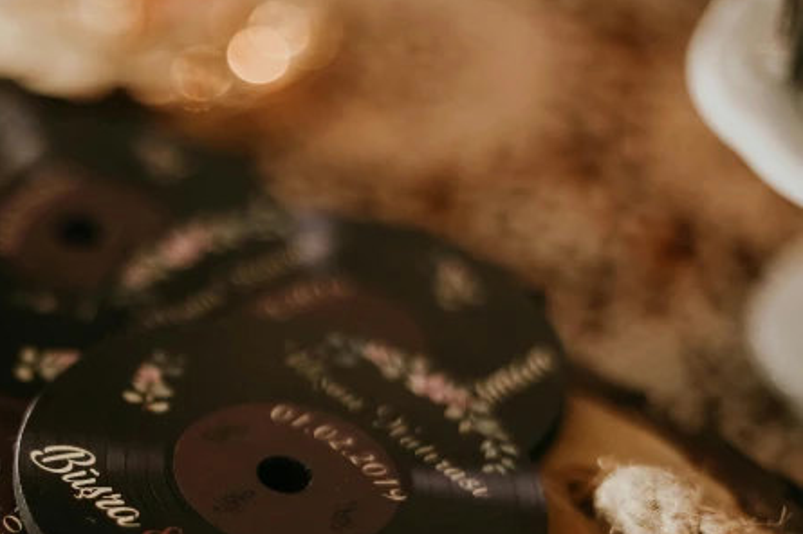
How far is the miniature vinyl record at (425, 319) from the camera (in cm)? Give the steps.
Endpoints: (275, 252), (565, 401)
Real span ≈ 4.4 cm
Span in the image = sqrt((565 - 275)^2 + (401 - 252)^2) = 326 px
Focal length ≈ 2620 px
Distance = focal length * real span / span in the image = 2620 * 4.4 / 326 = 35.4 cm
